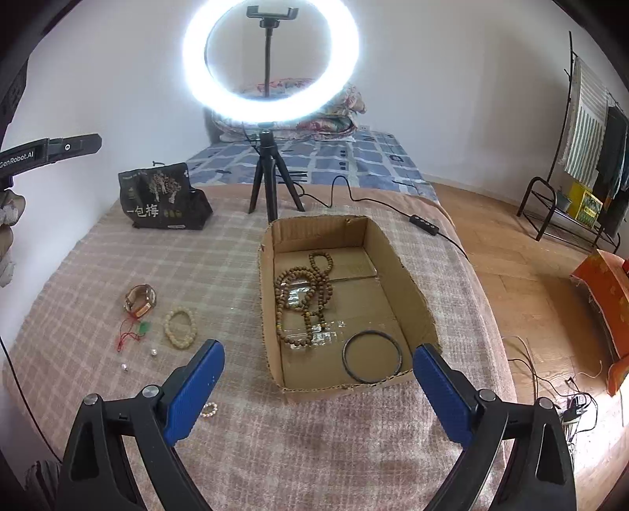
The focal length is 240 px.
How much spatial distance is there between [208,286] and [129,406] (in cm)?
31.2

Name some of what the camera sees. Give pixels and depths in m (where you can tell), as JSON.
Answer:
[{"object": "dark bangle", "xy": [372, 356]}, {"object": "black snack bag", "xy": [161, 201], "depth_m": 0.426}, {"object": "pearl bracelet", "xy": [208, 409]}, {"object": "red-brown watch", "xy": [140, 301], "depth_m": 0.318}, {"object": "brown bead necklace", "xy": [303, 299]}, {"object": "cream bead bracelet", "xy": [180, 328]}]

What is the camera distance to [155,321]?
29.4cm

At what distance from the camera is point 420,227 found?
480 millimetres

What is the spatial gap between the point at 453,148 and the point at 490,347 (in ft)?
5.411

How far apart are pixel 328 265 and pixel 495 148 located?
182.8 centimetres

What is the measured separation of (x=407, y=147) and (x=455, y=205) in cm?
52.6

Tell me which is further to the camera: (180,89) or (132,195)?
(180,89)

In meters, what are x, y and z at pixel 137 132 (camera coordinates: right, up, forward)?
(-0.632, 0.498, 0.565)

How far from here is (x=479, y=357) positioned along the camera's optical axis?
26.0 cm

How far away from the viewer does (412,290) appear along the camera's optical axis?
27.5 cm

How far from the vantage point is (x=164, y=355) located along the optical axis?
0.258 metres

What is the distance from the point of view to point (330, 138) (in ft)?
3.441

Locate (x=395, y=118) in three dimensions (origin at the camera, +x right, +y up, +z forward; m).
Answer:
(0.528, 1.036, 1.310)

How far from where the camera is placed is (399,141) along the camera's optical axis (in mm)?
1418

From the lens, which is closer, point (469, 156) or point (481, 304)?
point (481, 304)

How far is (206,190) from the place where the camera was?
0.591 meters

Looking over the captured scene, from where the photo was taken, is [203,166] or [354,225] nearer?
[354,225]
